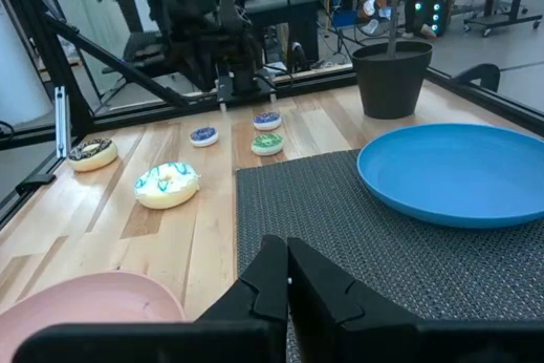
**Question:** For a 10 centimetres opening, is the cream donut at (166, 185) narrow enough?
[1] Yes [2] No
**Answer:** 1

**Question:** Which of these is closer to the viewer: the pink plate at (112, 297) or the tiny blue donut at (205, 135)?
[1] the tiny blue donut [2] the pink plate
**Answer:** 2

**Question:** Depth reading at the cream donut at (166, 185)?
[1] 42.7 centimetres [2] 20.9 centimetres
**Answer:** 1

